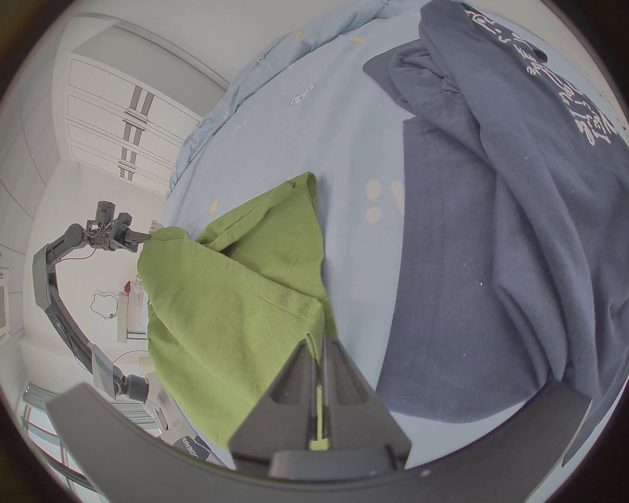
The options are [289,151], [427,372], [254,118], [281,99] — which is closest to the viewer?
[427,372]

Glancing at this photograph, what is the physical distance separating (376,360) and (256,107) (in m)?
0.525

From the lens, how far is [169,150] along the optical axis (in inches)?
44.91

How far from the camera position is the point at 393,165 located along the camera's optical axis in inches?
4.07

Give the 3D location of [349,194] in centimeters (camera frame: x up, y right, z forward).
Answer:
(4.1, 2.6, 11.8)

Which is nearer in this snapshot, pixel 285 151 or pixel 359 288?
pixel 359 288

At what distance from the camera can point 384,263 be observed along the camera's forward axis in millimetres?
94

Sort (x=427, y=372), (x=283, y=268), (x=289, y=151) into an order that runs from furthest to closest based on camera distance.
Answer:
(x=289, y=151) > (x=283, y=268) > (x=427, y=372)

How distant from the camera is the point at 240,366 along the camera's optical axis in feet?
0.340

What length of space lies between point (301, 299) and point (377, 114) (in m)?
0.167

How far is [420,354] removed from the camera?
6.8cm

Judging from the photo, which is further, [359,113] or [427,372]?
[359,113]

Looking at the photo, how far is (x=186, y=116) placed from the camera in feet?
2.851

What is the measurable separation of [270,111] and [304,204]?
285 millimetres

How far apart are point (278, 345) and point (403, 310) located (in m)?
0.078

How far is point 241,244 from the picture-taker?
157 millimetres

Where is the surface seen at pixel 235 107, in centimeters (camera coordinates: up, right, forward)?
(51.2, -27.8, 45.2)

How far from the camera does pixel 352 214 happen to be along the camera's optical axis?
0.369ft

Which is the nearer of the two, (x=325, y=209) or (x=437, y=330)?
(x=437, y=330)

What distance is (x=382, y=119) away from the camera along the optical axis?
117mm

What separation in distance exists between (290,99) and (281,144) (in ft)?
0.425

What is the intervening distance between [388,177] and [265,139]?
217 mm

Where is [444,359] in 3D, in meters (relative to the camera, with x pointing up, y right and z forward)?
(-0.052, 0.063, 0.060)
